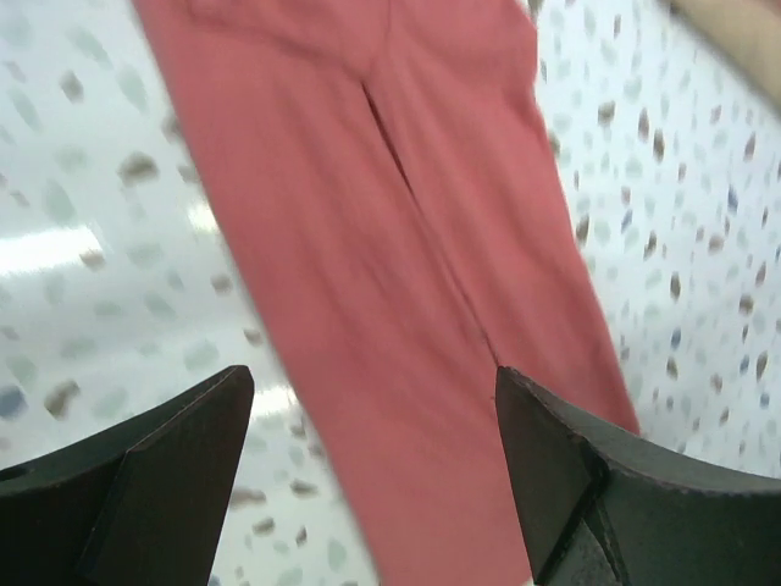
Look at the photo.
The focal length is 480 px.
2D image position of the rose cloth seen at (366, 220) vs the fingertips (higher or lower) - Higher
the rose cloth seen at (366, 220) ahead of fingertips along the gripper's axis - 15 cm
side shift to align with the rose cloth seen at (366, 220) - Left: 1 cm
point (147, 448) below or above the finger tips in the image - Below
